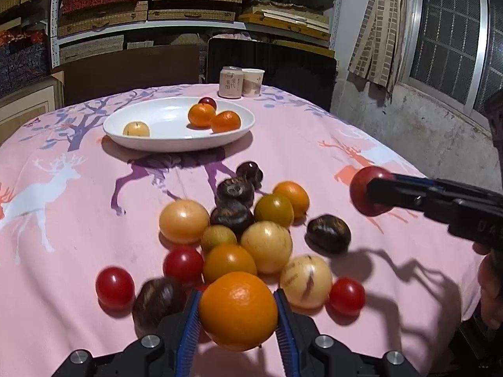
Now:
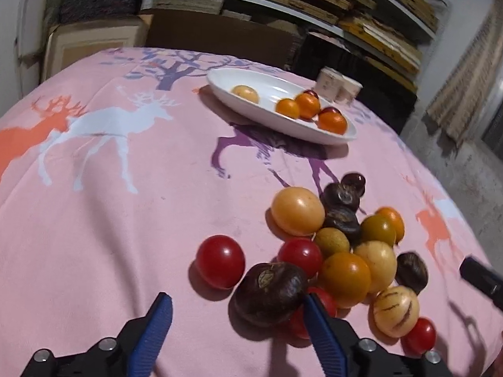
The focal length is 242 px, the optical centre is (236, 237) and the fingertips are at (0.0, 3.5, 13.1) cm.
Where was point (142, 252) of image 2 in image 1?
[65, 295]
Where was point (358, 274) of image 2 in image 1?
[236, 262]
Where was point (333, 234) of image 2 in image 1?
[213, 231]
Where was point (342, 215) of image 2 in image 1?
[229, 209]
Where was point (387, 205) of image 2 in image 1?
[285, 179]
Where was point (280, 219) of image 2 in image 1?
[167, 234]
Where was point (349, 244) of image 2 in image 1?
[234, 235]
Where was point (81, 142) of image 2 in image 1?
[14, 224]
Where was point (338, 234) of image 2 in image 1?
[218, 230]
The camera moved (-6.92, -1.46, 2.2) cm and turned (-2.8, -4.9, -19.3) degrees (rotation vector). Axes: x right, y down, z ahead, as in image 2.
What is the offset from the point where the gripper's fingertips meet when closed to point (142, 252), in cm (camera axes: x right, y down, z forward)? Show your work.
In image 1: (65, 295)
Lens distortion: too large to triangulate
Estimated depth ≈ 13.8 cm
Right of the camera ≈ -5.7 cm
Down from the camera ≈ 0.9 cm
Offset = (right, down, depth) - fingertips = (-5.7, 0.9, 13.8) - (0.0, 3.5, 13.1) = (-5.7, -2.6, 0.7) cm
Would closing now pinch that exact spot? no
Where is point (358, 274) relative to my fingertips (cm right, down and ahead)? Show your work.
In image 1: (236, 262)
Lens distortion: too large to triangulate
Estimated depth ≈ 13.7 cm
Right of the camera ≈ 7.7 cm
Down from the camera ≈ 2.4 cm
Offset = (right, down, depth) - fingertips = (7.7, 2.4, 13.7) - (0.0, 3.5, 13.1) = (7.7, -1.1, 0.6) cm
Would closing now pinch that exact spot? no
